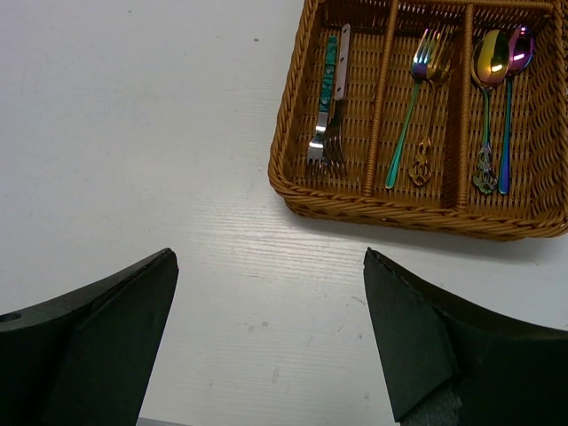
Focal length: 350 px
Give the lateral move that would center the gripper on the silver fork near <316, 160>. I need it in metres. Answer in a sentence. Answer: The sideways correction needed to align the end effector with the silver fork near <316, 160> is 0.04m right.
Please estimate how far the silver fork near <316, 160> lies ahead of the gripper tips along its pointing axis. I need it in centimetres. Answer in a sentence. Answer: The along-axis distance from the fingertips to the silver fork near <316, 160> works out to 23cm.
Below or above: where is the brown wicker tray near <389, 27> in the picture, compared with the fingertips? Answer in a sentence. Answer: The brown wicker tray near <389, 27> appears above the fingertips in the picture.
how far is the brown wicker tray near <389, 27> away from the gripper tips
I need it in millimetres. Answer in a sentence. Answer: The separation between the fingertips and the brown wicker tray near <389, 27> measures 363mm.
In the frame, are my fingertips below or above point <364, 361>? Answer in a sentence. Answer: The fingertips appear above point <364, 361> in the frame.
